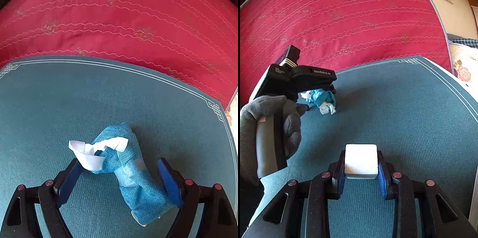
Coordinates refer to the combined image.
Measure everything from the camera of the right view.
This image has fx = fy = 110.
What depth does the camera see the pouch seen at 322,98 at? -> 21.5 cm.
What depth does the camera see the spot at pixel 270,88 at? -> 9.9 cm.
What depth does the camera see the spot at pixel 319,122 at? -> 22.8 cm.
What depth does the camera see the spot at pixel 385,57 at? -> 50.0 cm.
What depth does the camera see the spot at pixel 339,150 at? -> 16.2 cm.
